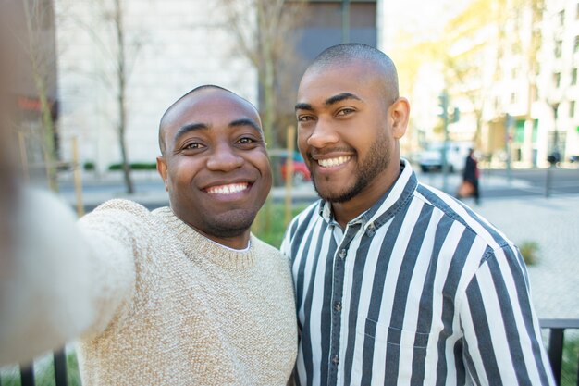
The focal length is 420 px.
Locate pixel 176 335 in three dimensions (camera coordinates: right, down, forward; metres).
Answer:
(-0.33, 0.42, 1.23)

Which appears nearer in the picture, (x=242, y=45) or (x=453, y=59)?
(x=242, y=45)

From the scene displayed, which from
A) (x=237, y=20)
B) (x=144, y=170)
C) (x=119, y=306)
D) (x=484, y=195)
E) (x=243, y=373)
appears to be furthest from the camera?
(x=144, y=170)

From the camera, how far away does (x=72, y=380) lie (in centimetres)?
320

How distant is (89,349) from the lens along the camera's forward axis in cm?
116

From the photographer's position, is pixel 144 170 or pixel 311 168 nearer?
pixel 311 168

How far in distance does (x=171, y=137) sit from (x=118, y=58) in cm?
1291

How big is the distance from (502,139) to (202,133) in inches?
1823

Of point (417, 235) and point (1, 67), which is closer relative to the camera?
point (1, 67)

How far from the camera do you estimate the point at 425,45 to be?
26844 millimetres

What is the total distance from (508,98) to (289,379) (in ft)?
136

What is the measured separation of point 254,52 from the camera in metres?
10.8

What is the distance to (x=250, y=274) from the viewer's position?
1586 mm

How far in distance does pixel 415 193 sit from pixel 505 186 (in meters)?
18.7

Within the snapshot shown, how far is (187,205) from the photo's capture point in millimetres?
1556

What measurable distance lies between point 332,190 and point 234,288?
612mm

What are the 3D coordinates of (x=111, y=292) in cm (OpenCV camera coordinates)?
(-36, 20, 85)

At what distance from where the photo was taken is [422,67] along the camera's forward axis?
35.7m

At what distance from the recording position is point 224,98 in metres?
1.59

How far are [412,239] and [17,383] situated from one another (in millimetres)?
3113

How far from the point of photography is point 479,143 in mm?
33375

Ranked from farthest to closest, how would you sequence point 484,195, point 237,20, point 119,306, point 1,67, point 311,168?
point 484,195
point 237,20
point 311,168
point 119,306
point 1,67

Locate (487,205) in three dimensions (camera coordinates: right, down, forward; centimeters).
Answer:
(615, 37, 1304)
